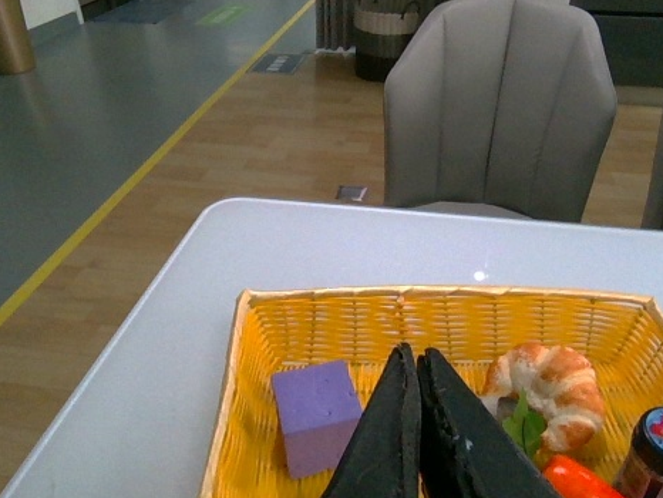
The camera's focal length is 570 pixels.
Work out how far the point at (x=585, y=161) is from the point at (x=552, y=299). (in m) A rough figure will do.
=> 0.54 m
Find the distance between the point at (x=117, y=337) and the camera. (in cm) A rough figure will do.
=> 60 cm
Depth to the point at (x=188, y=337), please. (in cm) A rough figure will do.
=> 59 cm
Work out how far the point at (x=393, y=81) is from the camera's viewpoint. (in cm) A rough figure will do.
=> 98 cm
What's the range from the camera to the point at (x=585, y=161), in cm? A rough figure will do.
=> 95 cm
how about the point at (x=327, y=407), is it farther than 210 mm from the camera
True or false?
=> True
